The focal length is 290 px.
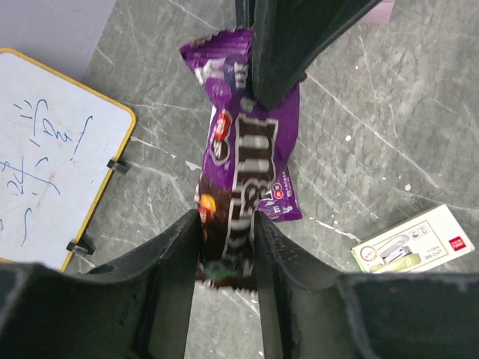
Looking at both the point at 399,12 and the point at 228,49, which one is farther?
the point at 399,12

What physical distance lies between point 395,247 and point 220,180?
281mm

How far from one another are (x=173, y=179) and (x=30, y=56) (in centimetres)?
30.3

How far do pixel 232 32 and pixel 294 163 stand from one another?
311 mm

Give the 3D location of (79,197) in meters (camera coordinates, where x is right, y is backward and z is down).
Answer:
(-0.253, -0.461, 0.026)

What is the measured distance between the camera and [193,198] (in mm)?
444

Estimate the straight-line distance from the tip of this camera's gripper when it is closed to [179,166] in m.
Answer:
0.33

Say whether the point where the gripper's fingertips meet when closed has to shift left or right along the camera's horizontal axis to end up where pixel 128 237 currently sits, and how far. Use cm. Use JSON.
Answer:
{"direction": "left", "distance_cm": 4.4}

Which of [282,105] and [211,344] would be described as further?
[211,344]

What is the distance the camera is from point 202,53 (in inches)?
4.24

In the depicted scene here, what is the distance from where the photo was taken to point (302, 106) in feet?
1.34

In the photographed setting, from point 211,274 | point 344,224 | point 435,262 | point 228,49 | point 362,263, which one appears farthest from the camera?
point 344,224

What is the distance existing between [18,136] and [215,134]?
1.487 ft

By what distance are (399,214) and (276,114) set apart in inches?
12.03

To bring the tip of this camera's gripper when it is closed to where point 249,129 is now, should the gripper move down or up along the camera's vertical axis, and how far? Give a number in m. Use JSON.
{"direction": "up", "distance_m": 0.039}

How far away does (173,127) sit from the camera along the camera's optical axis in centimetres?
46.9

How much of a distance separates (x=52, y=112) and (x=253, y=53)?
1.459 ft

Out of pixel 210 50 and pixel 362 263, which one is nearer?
pixel 362 263

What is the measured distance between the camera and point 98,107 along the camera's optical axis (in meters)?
0.45

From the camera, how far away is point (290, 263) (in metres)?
0.09

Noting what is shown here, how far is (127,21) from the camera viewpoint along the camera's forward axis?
0.53 metres

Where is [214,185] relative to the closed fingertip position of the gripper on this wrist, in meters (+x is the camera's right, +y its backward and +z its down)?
(-0.011, 0.027, -0.017)

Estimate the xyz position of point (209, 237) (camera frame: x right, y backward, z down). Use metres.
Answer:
(-0.013, -0.134, 0.026)

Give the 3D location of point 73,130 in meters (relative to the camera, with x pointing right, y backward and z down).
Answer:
(-0.254, -0.448, -0.079)

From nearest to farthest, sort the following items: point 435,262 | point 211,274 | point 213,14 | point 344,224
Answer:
1. point 211,274
2. point 435,262
3. point 344,224
4. point 213,14

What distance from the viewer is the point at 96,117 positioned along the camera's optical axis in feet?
1.49

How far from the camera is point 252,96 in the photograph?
0.372 ft
